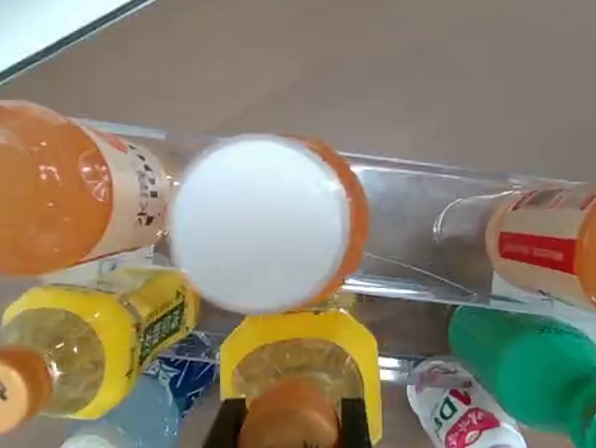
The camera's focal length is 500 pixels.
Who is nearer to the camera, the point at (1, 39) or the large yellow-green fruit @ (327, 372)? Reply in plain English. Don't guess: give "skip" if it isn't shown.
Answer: skip
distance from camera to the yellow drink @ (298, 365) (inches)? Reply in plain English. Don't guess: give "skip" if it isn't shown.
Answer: From the viewpoint of this photo, the yellow drink @ (298, 365) is 6.4 inches away.
